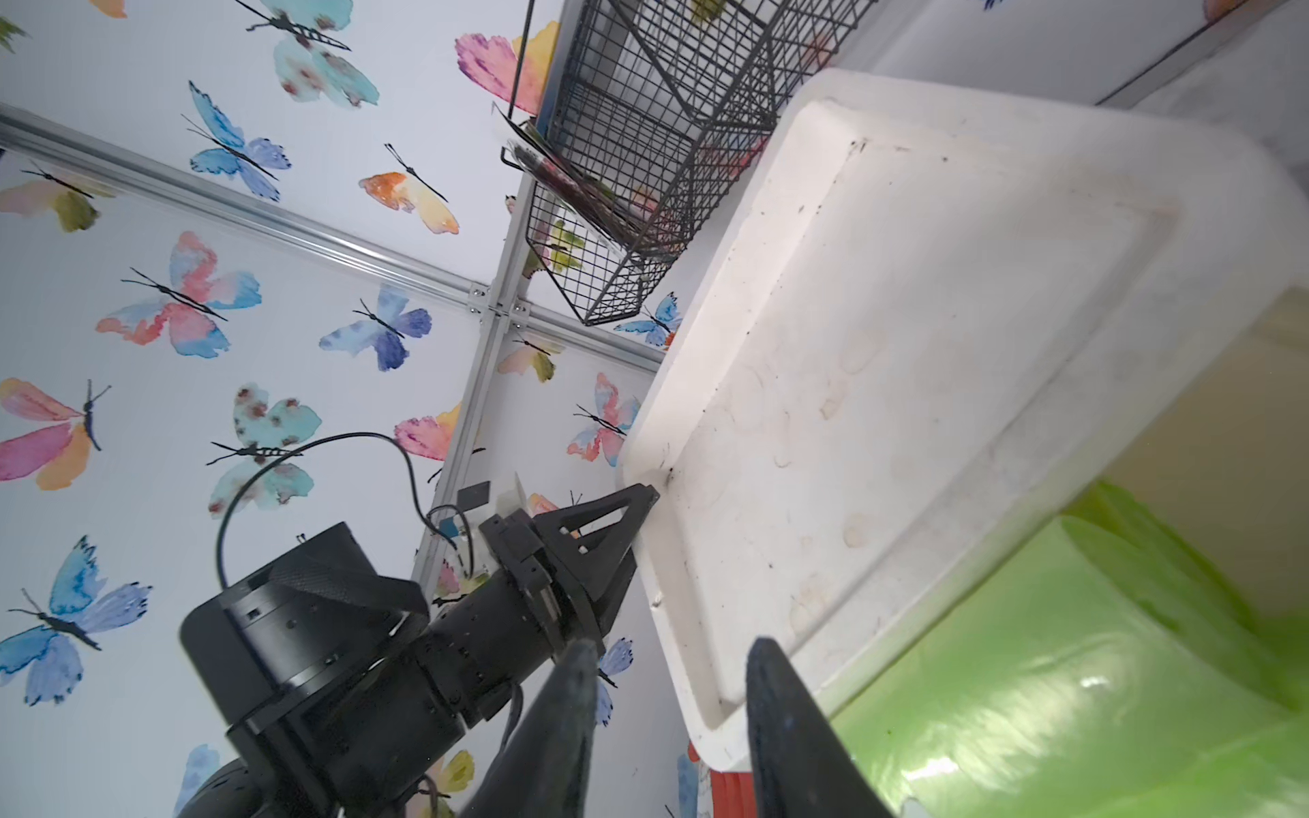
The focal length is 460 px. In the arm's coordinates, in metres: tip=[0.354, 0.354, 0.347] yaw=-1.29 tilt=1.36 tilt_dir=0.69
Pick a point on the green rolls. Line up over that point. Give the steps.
Green rolls: pixel (1062, 673)
Spot straight below the gripper: (962, 702)
Gap right in the image ≈ 0.027 m
Gap up in the image ≈ 0.004 m
Image right, in the arm's axes = (cos(yaw), sin(yaw)) = (cos(-1.29), sin(-1.29)) = (0.277, -0.961)
Image up, in the arm's axes = (-sin(yaw), cos(yaw)) = (0.961, 0.277)
Move = gap right * image right + gap up * image up = 0.027 * (0.277, -0.961) + 0.004 * (0.961, 0.277) = (0.011, -0.025) m
Target = tip + move = (0.354, 0.354) + (0.011, -0.025) = (0.365, 0.329) m
Distance to move = sqrt(0.011^2 + (-0.025)^2) = 0.027 m
Lined up before the move (within 0.02 m)? 0.027 >= 0.02, so no
